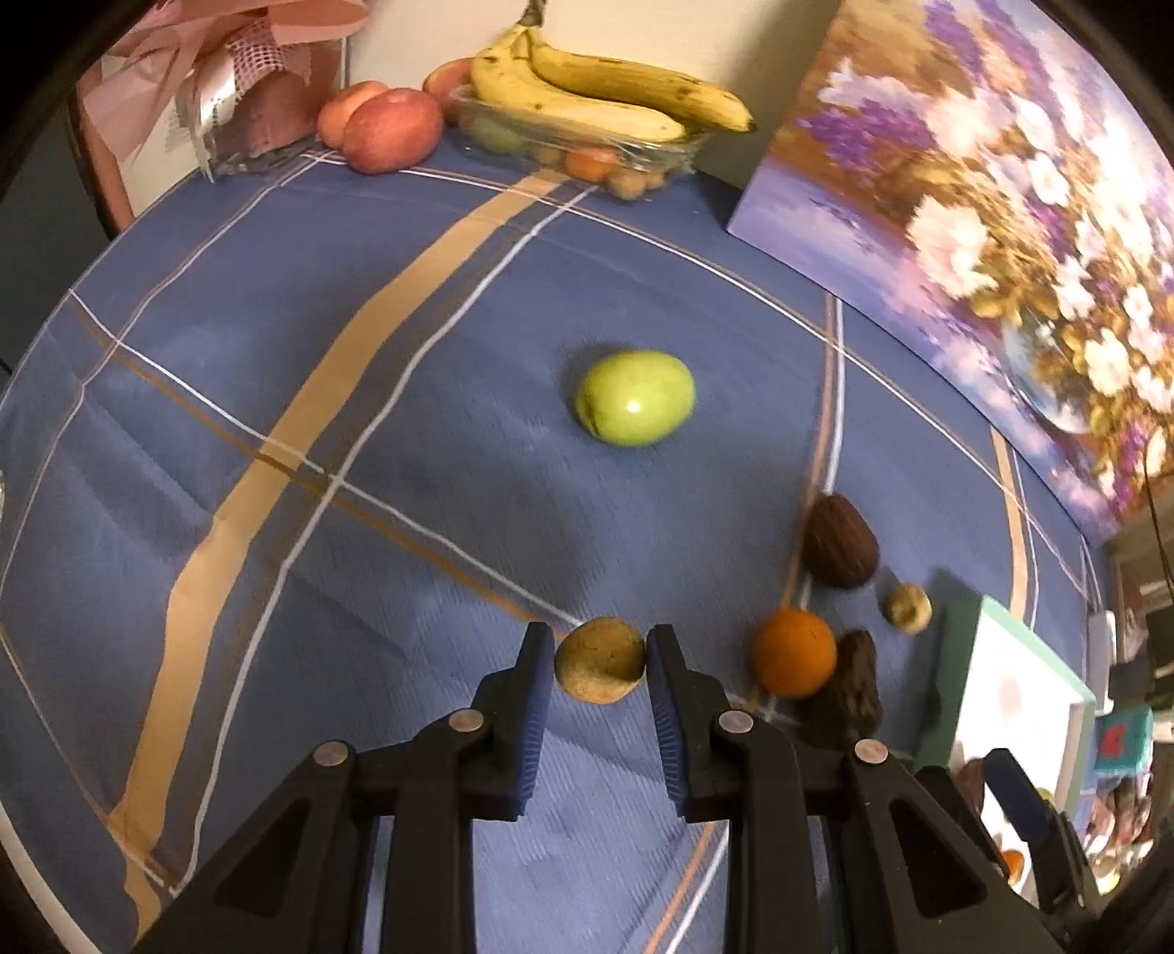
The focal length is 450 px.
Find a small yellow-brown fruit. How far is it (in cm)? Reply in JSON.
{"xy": [601, 660], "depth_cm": 11.0}
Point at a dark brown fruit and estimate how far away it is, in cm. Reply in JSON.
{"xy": [839, 540], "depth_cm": 17.2}
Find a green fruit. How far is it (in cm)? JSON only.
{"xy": [636, 398], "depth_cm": 16.5}
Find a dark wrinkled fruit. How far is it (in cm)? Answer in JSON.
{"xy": [844, 690], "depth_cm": 14.6}
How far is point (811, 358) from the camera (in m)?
0.236
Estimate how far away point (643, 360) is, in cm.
16.8
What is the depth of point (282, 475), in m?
0.153
